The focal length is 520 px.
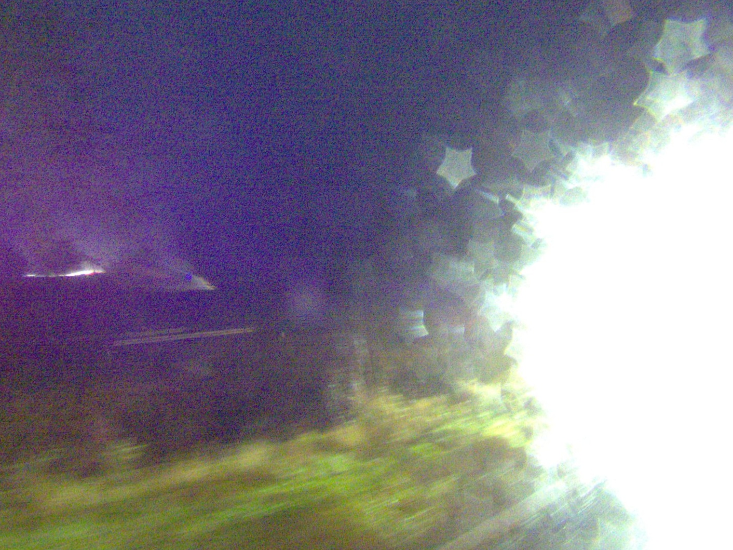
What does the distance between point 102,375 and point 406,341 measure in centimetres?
1452

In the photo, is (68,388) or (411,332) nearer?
(68,388)

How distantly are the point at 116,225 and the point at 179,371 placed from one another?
15.8 meters

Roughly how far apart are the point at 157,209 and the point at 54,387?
869 centimetres

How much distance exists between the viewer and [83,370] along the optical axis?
26.2 metres

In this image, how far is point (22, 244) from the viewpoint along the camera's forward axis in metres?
21.0

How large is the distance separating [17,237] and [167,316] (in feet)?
145

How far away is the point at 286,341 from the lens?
3097 cm

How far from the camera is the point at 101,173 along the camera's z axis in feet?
75.0

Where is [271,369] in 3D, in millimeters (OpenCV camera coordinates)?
(-4563, 4331, 24521)

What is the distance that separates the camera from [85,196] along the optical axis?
74.0ft

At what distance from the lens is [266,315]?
2458 inches

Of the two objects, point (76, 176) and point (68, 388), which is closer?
point (68, 388)

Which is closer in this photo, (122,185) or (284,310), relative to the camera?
(122,185)

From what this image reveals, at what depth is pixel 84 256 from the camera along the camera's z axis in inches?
880

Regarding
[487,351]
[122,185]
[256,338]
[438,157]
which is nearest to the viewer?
[438,157]

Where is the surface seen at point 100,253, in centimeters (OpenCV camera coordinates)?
(-1177, -92, 2255)

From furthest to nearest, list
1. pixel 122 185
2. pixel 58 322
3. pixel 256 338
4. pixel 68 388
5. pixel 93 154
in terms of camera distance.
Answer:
pixel 58 322
pixel 256 338
pixel 122 185
pixel 93 154
pixel 68 388

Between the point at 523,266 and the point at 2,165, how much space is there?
3904 centimetres

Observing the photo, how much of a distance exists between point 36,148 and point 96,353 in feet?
42.0

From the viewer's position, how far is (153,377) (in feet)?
85.1

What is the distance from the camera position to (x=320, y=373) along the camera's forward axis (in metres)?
22.4

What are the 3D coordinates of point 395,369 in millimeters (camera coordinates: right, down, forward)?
(925, 2948, 16684)
